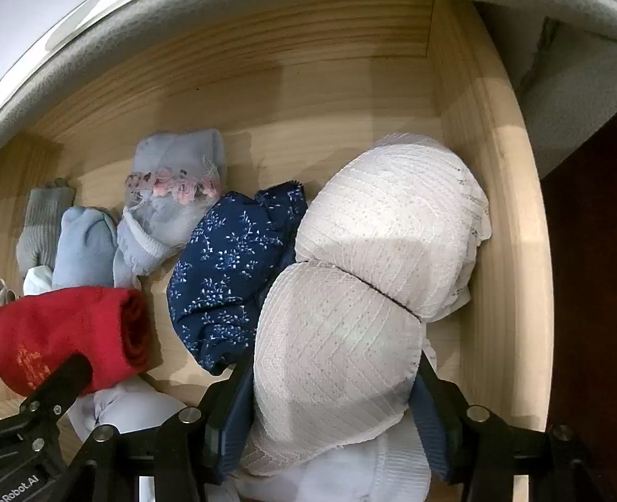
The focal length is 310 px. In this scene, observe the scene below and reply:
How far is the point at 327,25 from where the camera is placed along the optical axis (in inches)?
6.31

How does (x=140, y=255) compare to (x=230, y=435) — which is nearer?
(x=230, y=435)

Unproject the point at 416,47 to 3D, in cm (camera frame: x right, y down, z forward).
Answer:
(7.0, -14.2, 17.1)

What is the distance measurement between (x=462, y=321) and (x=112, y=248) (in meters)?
0.21

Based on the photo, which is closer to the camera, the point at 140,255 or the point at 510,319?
the point at 510,319

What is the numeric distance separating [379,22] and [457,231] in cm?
15.0

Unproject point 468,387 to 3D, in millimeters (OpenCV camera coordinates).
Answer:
(78, 67, 128)

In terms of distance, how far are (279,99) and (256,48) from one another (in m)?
0.04

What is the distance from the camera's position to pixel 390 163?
0.10 m

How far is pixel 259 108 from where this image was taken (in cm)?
19.8

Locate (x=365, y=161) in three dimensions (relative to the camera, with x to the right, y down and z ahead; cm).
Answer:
(2.0, -3.3, 10.9)

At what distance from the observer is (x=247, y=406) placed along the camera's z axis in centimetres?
8.6

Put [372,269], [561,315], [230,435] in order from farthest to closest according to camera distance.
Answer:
[561,315] > [372,269] > [230,435]

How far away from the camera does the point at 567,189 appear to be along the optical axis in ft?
0.66

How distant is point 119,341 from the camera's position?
0.14 m

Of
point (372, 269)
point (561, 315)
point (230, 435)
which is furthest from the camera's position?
point (561, 315)

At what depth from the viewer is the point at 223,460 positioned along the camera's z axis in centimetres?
5.9

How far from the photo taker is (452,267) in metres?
0.10

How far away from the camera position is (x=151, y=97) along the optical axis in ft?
0.72

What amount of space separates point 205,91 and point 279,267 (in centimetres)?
16.2

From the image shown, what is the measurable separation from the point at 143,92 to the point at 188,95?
0.04 metres

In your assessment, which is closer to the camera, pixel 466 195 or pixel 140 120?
pixel 466 195

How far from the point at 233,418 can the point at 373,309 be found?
5.2 centimetres
